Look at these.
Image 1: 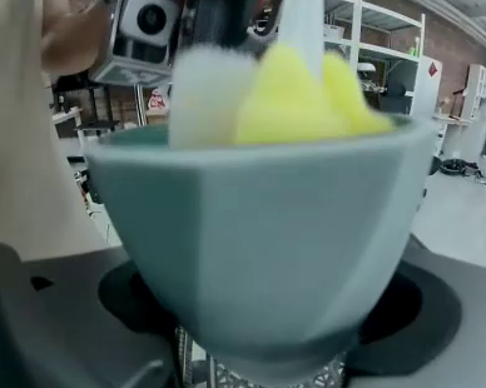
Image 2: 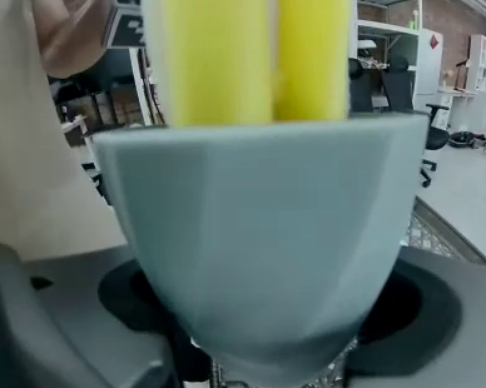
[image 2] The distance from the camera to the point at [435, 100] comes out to 1541 millimetres.
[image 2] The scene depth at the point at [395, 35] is 1368 millimetres.
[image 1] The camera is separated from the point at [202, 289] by 111 millimetres.
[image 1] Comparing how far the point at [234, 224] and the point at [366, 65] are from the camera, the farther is the point at [366, 65].
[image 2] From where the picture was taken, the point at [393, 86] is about 1203 millimetres away.
